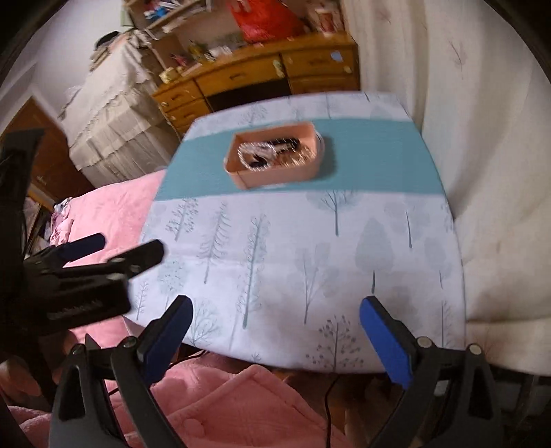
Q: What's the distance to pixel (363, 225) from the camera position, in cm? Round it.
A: Looks like 31 centimetres.
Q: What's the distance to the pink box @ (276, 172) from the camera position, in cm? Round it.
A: Looks like 36 centimetres.
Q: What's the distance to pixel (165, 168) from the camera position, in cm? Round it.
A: Looks like 144 centimetres.
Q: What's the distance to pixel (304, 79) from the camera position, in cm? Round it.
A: Looks like 82 centimetres.
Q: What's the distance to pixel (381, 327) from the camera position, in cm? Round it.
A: Looks like 9 centimetres.
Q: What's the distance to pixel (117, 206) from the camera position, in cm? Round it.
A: Looks like 78 centimetres.
